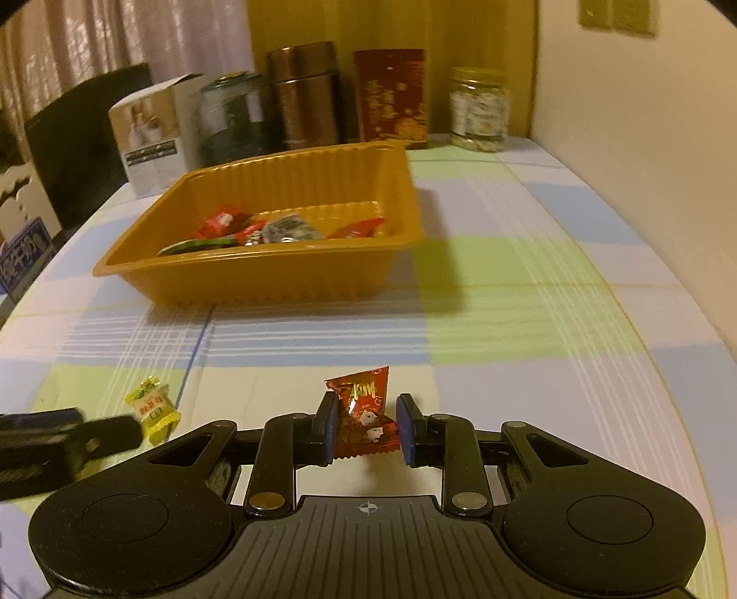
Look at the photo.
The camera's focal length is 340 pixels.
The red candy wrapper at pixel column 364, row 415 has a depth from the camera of 5.3 in.
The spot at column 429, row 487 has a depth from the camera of 6.3 in.
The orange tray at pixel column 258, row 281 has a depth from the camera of 9.5 in.
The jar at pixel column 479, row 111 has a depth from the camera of 17.4 in.
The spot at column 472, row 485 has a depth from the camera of 2.4 in.
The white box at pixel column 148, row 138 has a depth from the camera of 16.1 in.
